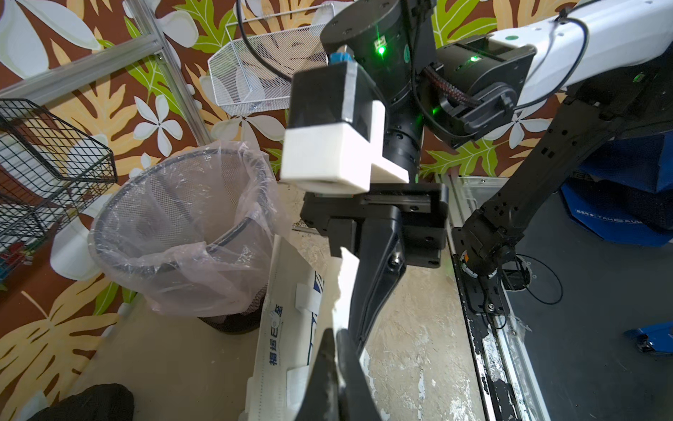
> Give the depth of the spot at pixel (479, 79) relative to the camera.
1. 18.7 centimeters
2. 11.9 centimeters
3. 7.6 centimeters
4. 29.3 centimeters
1
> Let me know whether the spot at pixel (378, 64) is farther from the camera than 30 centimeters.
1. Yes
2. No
2
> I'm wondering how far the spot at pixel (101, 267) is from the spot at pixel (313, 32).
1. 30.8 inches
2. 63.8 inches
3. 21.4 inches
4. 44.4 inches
3
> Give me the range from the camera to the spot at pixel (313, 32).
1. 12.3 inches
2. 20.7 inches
2
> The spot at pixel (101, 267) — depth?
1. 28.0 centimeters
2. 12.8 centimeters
1
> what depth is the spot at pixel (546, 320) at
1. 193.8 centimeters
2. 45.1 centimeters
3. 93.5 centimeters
2
